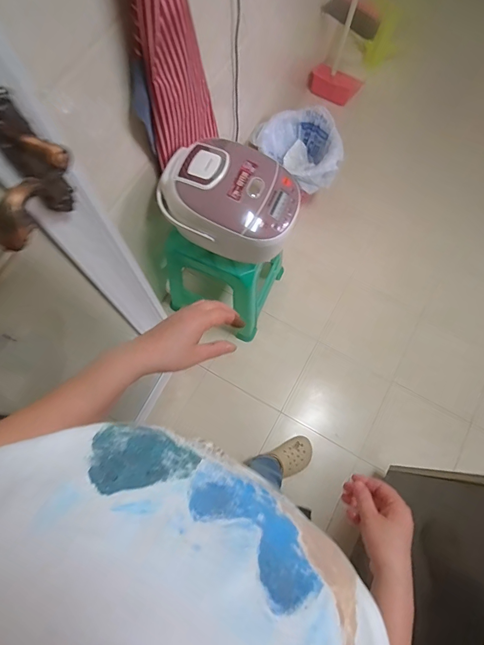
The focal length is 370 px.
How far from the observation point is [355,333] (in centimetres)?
149.5

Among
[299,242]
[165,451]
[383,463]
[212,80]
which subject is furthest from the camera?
[299,242]

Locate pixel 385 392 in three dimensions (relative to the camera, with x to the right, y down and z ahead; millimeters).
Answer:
(553, 270, 1432)

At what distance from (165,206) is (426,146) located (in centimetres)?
172.6

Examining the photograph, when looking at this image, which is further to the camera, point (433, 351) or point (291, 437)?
point (433, 351)

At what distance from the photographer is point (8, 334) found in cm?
75.9

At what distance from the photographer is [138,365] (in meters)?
0.404

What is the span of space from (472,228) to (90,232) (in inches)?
75.01

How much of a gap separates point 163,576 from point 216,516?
5.9 centimetres

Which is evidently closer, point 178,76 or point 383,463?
point 178,76

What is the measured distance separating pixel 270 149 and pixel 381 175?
766 millimetres

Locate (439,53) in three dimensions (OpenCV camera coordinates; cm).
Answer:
(98.2, -133.4, 184.5)

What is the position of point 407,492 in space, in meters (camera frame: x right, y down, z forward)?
(0.481, 0.495, 1.082)

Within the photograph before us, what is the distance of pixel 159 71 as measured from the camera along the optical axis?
0.711m

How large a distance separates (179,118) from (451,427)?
137.8 cm

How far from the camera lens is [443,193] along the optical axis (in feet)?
6.329

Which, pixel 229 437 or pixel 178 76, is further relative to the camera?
pixel 229 437

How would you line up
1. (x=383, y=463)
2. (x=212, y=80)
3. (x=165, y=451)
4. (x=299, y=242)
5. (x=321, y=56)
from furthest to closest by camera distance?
(x=321, y=56), (x=299, y=242), (x=383, y=463), (x=212, y=80), (x=165, y=451)

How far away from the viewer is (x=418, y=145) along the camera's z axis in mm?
2001

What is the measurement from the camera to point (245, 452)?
1317 millimetres

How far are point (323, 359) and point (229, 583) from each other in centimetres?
128.8

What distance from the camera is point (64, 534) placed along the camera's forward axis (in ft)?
0.647

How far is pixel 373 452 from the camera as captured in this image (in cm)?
135.8
